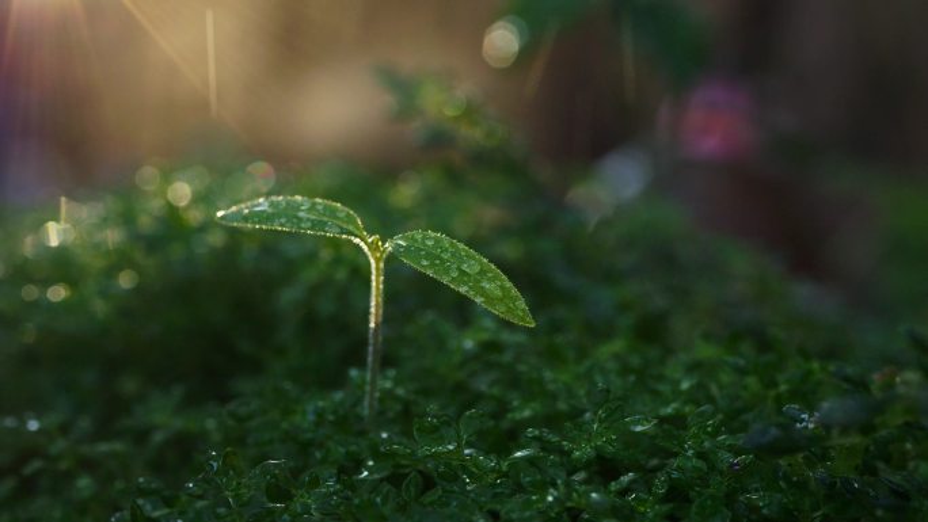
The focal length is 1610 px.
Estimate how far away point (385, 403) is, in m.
0.233
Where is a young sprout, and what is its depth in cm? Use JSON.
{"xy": [376, 250], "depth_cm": 21.6}
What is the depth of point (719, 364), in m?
0.247
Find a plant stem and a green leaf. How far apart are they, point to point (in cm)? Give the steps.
Plant stem: at (375, 323), depth ≈ 22.0 cm
Green leaf: at (296, 216), depth ≈ 20.7 cm
Difference in the image plane ≈ 1.7 cm
Depth difference = 22.0 - 20.7 = 1.3 cm
Total distance = √(difference in the image plane² + depth difference²) = √(1.7² + 1.3²) = 2.1 cm
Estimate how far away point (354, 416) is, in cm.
22.9
